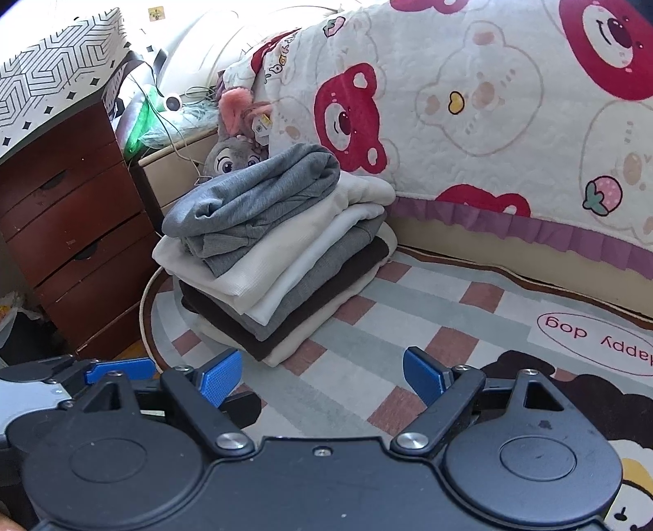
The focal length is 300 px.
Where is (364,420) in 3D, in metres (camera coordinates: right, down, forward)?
(0.050, 0.199, 0.357)

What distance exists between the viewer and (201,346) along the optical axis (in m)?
0.567

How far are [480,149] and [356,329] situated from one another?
1.236 ft

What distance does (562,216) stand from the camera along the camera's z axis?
39.1cm

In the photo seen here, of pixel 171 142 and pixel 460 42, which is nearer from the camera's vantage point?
pixel 460 42

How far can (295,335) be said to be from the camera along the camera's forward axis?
0.468 metres

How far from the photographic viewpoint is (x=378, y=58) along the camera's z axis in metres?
0.499

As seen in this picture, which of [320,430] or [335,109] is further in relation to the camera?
[335,109]

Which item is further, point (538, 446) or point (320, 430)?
point (320, 430)

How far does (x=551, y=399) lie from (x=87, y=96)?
2.321ft

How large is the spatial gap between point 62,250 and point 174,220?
1.288 feet

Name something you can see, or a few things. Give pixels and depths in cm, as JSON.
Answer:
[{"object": "bed cover", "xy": [510, 106], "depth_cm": 37.2}, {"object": "dark wooden dresser", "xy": [76, 228], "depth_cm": 50.5}, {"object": "plush toy", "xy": [234, 147], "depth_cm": 79.4}]

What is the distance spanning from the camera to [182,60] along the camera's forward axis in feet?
3.184

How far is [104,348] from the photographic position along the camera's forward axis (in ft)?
1.967

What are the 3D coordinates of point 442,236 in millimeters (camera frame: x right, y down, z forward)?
(239, -61, 597)

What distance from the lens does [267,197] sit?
37.5cm

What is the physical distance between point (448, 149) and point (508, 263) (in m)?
0.241

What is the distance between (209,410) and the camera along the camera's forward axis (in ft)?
0.210
